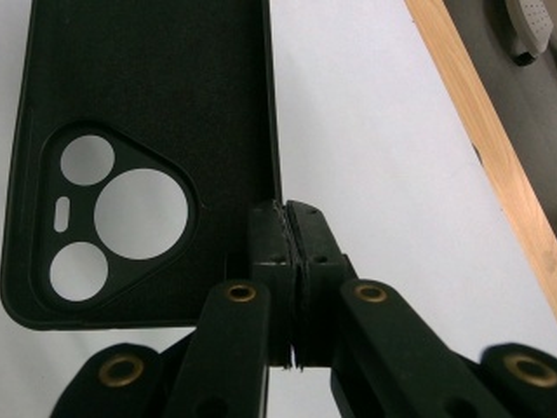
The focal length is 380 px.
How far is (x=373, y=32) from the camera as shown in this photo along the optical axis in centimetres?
34.6

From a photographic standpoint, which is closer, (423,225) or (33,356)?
(33,356)

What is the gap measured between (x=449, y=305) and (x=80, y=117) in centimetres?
32.2

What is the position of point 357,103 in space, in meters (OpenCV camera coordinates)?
(0.065, -0.088, 0.321)

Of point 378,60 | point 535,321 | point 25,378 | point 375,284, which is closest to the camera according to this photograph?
point 375,284

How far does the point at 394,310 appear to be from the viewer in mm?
66

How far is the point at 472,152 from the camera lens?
38.0 cm

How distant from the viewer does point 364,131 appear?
0.32 m

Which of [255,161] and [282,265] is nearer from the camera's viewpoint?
[282,265]

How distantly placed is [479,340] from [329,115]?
231 mm

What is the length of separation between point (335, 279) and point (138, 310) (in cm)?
4.7

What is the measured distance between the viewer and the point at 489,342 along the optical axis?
0.34m

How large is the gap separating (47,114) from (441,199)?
326 mm

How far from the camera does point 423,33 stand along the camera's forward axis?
16.17 inches

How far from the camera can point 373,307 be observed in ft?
0.22

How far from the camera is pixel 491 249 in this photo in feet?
1.21

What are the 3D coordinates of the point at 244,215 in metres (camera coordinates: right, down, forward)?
(-0.009, 0.002, 0.099)

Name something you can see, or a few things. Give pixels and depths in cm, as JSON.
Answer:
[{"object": "case", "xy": [141, 70], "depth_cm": 10.7}]
